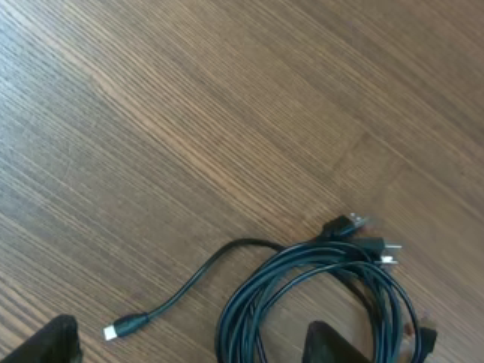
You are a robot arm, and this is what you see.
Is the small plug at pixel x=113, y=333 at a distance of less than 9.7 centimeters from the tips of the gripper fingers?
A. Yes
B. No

B.

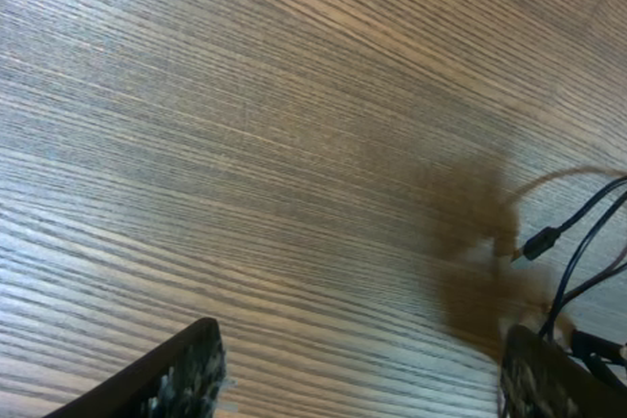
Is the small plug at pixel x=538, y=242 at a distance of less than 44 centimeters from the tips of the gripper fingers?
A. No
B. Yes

B.

